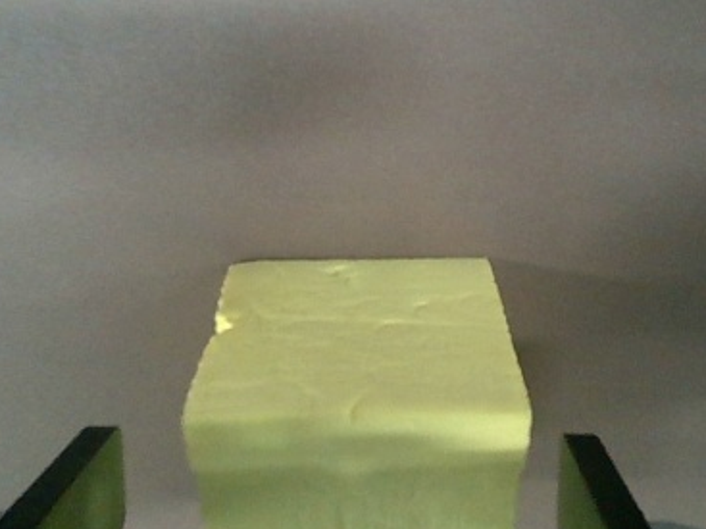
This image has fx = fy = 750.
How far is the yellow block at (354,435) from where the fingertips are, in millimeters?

Around 46 mm to the yellow block at (354,435).

